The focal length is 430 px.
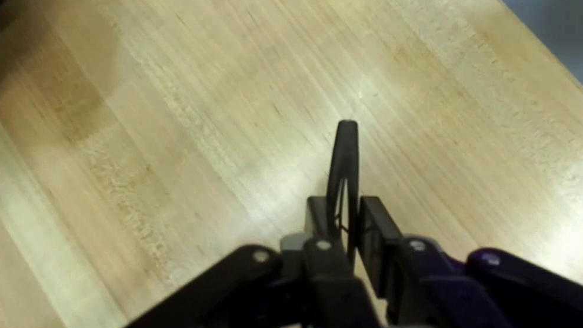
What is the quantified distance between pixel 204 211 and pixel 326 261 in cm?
11.6

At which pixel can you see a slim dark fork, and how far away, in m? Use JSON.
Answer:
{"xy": [345, 147], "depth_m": 0.178}

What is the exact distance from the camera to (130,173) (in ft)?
0.734

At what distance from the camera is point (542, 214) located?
222 mm

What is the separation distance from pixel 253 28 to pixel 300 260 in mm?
158

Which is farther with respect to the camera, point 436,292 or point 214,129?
point 214,129

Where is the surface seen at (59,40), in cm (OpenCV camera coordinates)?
(-13.1, -7.0, 24.0)

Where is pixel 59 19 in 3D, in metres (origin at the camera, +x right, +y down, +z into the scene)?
(-0.132, -0.082, 0.243)

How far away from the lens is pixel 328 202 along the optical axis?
0.161 metres

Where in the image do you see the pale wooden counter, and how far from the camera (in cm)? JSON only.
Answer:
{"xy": [222, 86], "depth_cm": 23.5}

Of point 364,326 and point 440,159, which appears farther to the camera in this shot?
point 440,159

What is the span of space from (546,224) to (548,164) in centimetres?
3.1

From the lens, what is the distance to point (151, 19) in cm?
24.3

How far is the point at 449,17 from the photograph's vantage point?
246 mm

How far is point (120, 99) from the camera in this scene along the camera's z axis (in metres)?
0.232

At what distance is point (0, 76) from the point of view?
0.770 ft

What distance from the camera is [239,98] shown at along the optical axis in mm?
233

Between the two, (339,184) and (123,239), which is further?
(123,239)

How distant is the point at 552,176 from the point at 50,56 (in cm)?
27.6
